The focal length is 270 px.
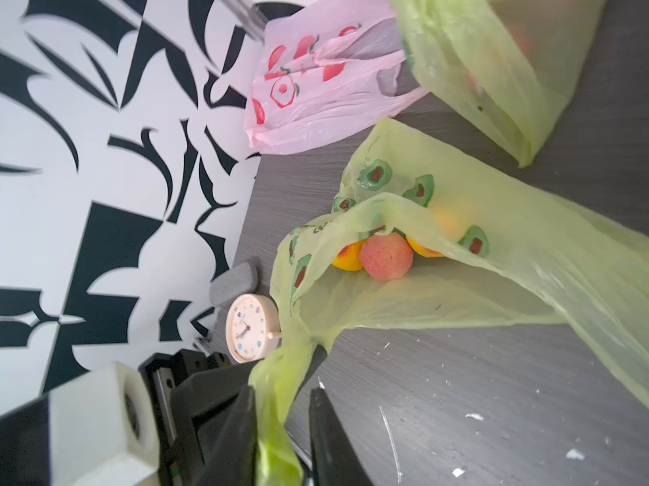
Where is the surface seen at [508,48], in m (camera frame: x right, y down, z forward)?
(0.157, -0.158, 0.261)

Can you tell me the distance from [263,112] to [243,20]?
0.216 meters

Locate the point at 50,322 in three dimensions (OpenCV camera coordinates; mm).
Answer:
(-492, 134, 427)

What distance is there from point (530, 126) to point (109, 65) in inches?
24.57

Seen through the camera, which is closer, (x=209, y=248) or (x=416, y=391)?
(x=416, y=391)

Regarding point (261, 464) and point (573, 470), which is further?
point (573, 470)

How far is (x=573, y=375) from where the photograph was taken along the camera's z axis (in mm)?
283

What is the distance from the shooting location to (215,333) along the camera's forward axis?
61.6cm

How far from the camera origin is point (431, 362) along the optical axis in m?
0.352

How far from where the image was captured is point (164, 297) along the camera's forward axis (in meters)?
0.582

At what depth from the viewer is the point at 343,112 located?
0.485 meters

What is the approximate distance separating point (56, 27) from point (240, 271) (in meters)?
0.475

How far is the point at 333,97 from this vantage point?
0.495 meters

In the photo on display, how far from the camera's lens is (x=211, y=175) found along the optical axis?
0.619 m

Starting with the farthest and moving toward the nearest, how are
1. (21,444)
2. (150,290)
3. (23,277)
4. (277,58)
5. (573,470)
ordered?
(277,58)
(150,290)
(23,277)
(573,470)
(21,444)

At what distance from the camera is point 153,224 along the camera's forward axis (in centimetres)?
53.8

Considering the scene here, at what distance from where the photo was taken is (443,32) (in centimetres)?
27.6

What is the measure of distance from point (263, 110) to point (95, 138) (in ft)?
1.060

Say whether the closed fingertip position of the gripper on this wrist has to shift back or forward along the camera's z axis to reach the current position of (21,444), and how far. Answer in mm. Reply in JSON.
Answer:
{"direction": "back", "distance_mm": 26}

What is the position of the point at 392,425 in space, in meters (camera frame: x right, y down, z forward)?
(0.085, 0.221, 0.363)

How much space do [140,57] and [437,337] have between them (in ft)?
2.151

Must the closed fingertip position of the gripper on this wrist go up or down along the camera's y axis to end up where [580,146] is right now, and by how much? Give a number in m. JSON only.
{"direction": "up", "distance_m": 0.143}

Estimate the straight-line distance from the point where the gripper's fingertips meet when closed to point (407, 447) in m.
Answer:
0.333

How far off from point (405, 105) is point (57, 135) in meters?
0.560

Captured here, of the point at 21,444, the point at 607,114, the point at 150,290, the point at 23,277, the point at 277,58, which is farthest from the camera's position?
the point at 277,58

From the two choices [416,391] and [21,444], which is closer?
[21,444]

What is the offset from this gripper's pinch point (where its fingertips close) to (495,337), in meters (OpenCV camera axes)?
(0.194, 0.045, 0.228)
